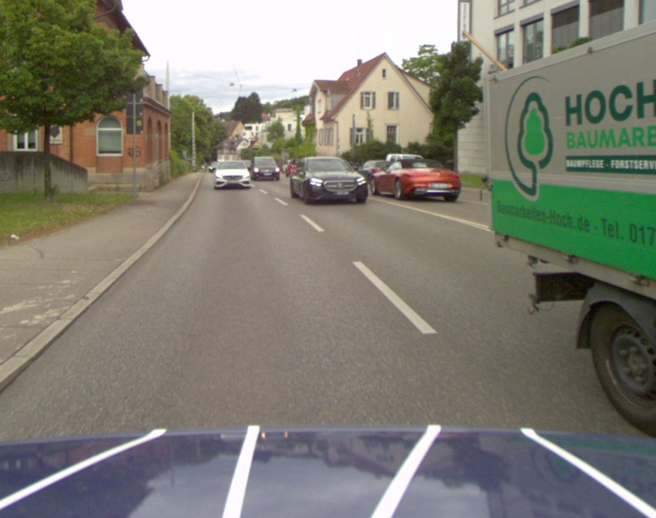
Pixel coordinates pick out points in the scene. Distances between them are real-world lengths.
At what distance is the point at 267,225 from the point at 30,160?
1021 cm

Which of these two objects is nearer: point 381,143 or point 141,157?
point 141,157

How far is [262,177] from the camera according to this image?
119 ft

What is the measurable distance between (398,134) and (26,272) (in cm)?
5229

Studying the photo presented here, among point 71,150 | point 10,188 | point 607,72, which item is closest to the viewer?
point 607,72

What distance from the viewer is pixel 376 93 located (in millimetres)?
54946

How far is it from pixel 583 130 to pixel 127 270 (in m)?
6.43

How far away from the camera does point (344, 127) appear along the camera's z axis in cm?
5503

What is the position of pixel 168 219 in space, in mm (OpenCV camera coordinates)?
(-4217, -1014, 13503)

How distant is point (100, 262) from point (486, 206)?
6.18 metres

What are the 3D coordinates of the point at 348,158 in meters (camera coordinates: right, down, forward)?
(1.77, -9.92, 52.48)

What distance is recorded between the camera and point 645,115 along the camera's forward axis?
9.20ft

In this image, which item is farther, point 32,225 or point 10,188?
point 10,188

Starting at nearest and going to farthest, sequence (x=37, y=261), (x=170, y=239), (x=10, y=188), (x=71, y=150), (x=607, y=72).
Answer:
(x=607, y=72) < (x=37, y=261) < (x=170, y=239) < (x=10, y=188) < (x=71, y=150)

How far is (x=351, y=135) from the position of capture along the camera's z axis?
55.4m

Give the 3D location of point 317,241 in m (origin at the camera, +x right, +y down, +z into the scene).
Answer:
(-0.26, -0.35, 10.03)

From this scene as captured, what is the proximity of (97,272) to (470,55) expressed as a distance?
30.2m

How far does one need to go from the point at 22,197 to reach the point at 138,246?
30.7 feet

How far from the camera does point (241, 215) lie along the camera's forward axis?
14.6 meters

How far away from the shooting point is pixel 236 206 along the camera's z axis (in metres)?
17.2

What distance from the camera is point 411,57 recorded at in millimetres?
71089

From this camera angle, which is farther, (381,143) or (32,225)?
(381,143)

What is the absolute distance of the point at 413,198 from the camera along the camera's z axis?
53.8 feet
